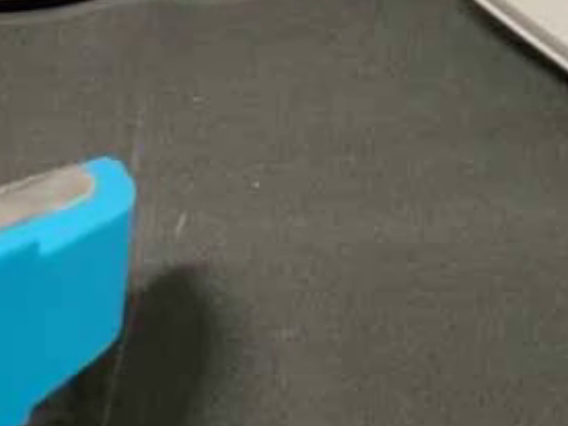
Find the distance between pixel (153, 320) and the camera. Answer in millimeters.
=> about 188 millimeters
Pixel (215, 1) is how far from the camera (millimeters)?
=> about 292 millimeters
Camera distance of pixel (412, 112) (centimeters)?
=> about 24.3 centimeters
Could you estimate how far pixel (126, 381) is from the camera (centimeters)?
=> about 17.5 centimeters
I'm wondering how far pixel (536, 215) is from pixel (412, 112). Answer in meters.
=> about 0.047 meters
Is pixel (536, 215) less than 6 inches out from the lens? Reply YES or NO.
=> NO
